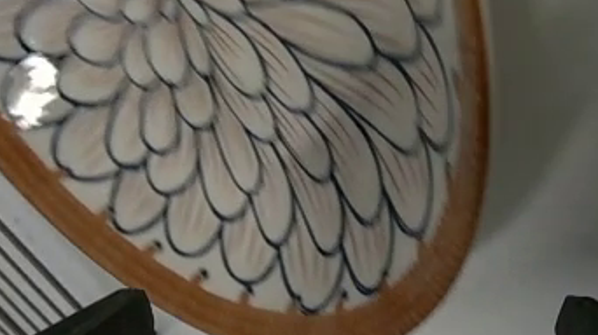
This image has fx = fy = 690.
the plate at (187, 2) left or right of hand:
left
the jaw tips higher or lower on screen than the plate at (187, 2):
lower
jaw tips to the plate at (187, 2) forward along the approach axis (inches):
3.3
